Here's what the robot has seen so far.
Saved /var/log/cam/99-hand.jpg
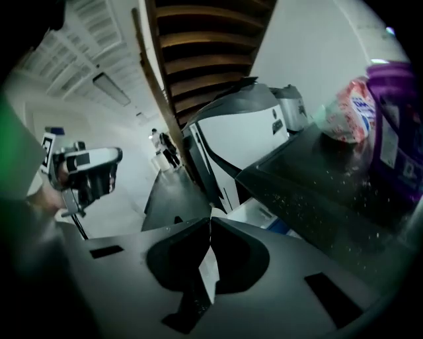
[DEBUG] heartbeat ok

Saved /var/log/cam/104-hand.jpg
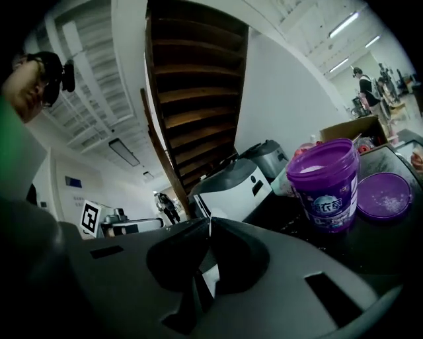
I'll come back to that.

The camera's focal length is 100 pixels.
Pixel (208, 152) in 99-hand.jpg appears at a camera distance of 2 feet.
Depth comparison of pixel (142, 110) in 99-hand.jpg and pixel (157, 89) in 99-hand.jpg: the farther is pixel (142, 110) in 99-hand.jpg.
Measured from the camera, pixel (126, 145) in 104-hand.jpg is 6 feet away.
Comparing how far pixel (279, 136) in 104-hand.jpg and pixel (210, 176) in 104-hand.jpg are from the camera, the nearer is pixel (210, 176) in 104-hand.jpg.
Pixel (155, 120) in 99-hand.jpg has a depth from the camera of 12 feet.
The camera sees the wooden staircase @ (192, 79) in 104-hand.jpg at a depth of 3 feet.
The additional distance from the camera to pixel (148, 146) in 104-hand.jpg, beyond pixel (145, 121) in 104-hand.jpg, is 3 feet.
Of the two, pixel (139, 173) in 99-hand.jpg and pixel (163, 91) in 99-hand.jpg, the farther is pixel (139, 173) in 99-hand.jpg.
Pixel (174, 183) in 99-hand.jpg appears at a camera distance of 8 feet.
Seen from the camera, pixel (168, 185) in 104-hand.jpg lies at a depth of 15 feet.
